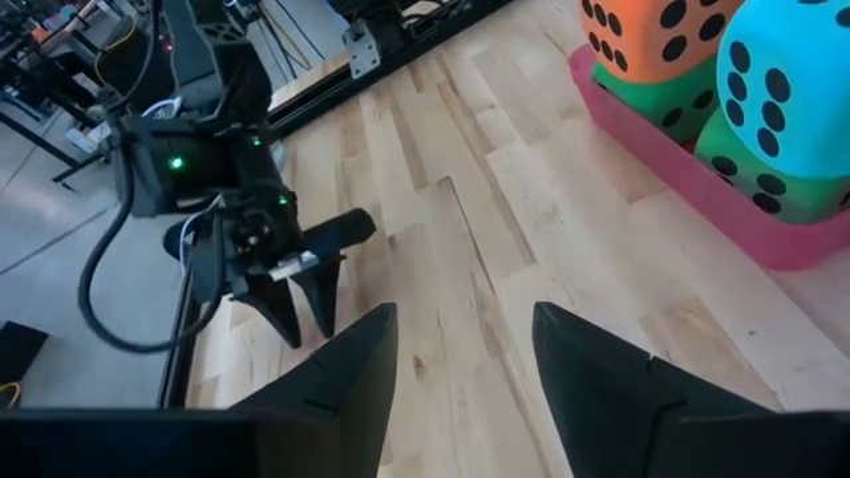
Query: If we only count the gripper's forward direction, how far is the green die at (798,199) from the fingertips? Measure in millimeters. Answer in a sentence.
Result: The green die at (798,199) lies ahead of the gripper tips, along the gripper axis, by 149 millimeters.
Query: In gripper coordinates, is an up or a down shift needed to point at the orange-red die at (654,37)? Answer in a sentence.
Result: For pointing at the orange-red die at (654,37), the required vertical shift in the tool frame is up.
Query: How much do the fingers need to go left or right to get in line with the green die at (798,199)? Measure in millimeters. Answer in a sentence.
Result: The lateral shift required before the jaws line up with the green die at (798,199) is 208 millimeters to the right.
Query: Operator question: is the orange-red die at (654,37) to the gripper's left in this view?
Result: No.
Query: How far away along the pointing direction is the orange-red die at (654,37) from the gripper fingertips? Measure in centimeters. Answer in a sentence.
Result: Measured along the approach axis, the fingertips are short of the orange-red die at (654,37) by 21.0 centimeters.
